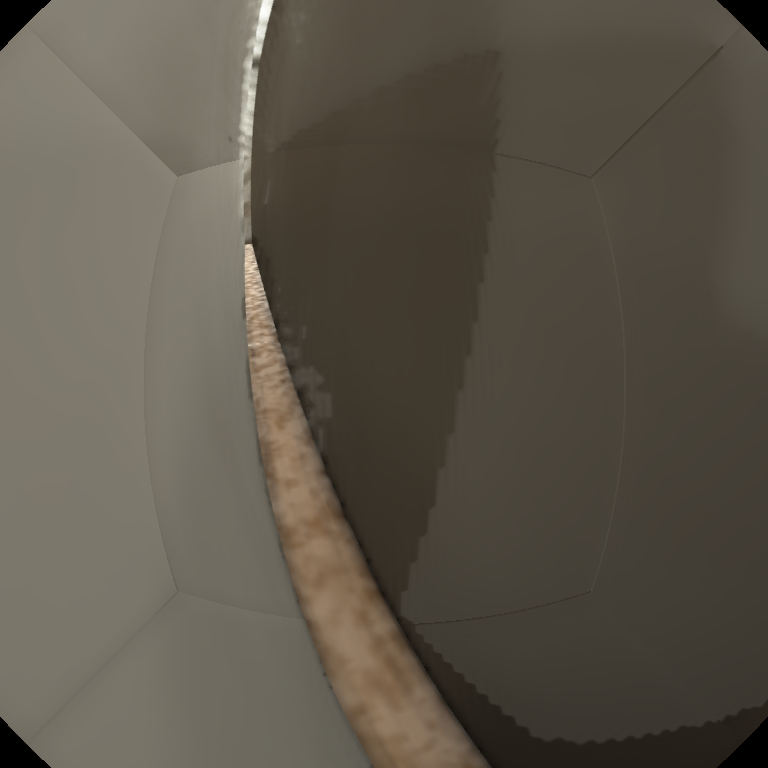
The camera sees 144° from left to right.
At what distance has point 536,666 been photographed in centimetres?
8.5

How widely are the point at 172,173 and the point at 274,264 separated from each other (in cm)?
76.7

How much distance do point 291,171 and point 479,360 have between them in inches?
18.40

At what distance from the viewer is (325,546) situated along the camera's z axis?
1.196ft

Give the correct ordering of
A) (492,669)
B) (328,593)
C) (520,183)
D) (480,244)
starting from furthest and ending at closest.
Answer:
(328,593) → (492,669) → (480,244) → (520,183)

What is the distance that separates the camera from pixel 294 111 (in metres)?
0.332

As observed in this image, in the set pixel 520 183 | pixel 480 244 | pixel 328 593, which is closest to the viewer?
pixel 520 183

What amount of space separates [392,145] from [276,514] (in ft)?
1.466

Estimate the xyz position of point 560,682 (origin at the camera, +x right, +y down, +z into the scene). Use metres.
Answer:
(0.076, 0.129, 0.070)

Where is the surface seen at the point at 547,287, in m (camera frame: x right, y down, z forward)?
(0.045, -0.027, 0.073)

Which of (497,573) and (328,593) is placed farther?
(328,593)

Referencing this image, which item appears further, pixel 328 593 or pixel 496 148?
pixel 328 593

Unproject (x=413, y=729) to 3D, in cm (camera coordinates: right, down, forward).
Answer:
(3.0, 34.8, 16.4)

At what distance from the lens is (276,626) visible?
11.1cm

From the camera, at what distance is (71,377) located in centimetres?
2.4

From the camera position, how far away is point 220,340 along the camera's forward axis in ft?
0.658

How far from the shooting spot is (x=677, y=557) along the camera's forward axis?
4.1 centimetres

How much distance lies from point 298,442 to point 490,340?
1.613 ft

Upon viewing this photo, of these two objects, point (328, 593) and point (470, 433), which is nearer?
point (470, 433)

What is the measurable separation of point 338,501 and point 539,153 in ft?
1.497

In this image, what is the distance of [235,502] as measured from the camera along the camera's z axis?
0.130 meters

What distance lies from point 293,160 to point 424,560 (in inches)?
20.53

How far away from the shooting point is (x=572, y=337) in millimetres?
69
